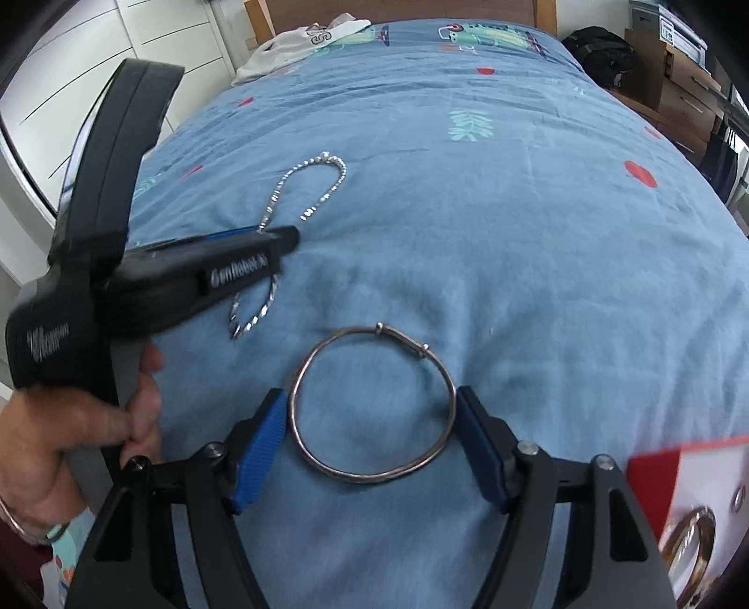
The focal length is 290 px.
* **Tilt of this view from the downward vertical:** 34 degrees
